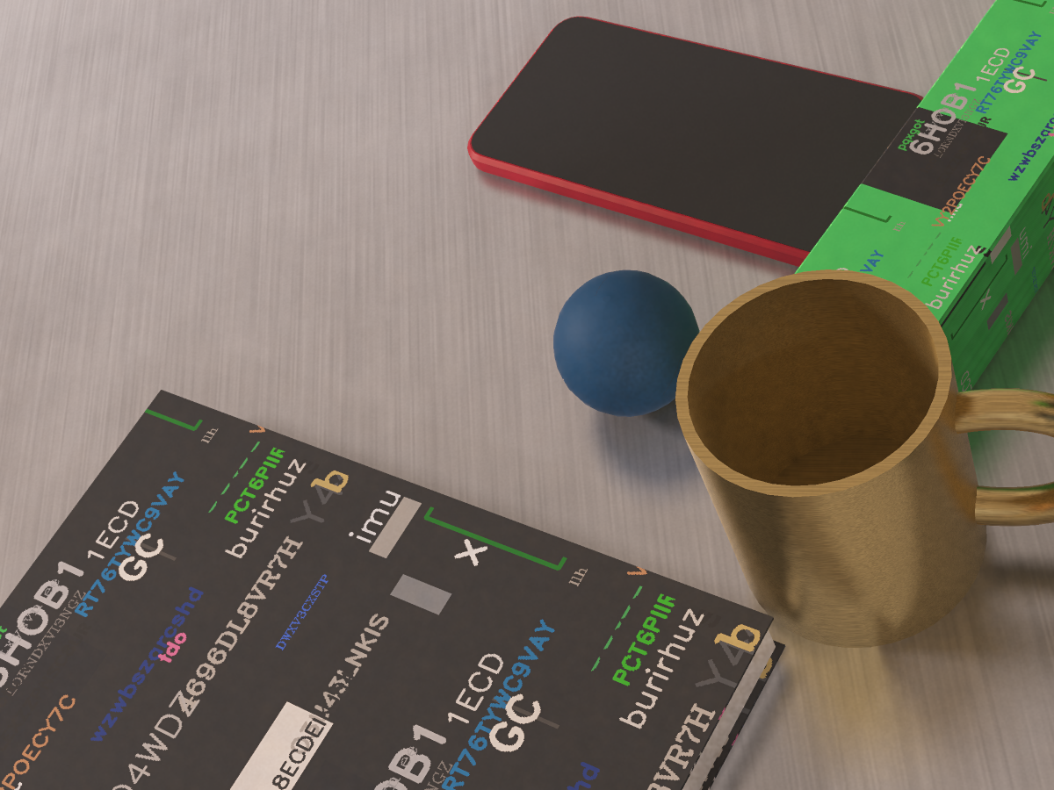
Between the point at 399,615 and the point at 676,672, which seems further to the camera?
the point at 399,615

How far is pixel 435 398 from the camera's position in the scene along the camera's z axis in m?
0.56

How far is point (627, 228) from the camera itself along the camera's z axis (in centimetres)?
58.1

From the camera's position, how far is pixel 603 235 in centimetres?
58.3

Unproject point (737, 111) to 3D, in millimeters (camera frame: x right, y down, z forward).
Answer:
(68, -92, 585)

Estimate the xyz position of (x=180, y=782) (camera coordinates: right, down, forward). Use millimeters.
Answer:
(-95, 106, 492)

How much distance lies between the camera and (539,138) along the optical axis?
1.987 ft

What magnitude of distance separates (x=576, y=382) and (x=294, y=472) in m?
0.09

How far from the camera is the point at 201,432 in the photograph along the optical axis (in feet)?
1.85

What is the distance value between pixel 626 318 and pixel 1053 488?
126mm

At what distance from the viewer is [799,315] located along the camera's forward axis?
46.0cm

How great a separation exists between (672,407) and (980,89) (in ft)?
0.42

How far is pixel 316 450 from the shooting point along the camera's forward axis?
545 mm

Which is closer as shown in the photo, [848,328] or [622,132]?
[848,328]

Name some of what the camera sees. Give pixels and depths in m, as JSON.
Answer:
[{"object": "ball", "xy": [624, 342], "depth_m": 0.505}]

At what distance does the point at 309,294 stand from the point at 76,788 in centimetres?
18.7

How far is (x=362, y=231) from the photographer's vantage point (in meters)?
0.62
